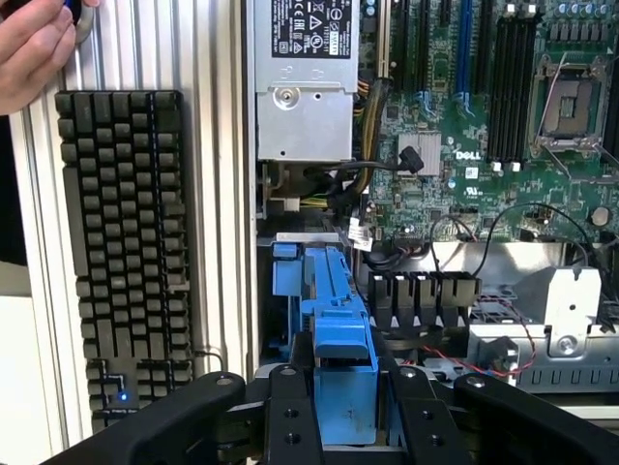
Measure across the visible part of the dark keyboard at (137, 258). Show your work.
Actual size ≈ 12.0 cm
Edges: (74, 261), (187, 257)
Apparent size = √((187 − 74)² + (261 − 257)²) = 113 px
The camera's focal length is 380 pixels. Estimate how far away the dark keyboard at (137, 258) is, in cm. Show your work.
Depth = focal length × actual size / apparent size = 380 × 12.0 / 113 = 40.4 cm
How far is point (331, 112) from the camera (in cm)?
25.0
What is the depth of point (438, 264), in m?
0.392
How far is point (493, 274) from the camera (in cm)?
43.9
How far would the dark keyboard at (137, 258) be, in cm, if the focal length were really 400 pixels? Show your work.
Depth = focal length × actual size / apparent size = 400 × 12.0 / 113 = 42.5 cm
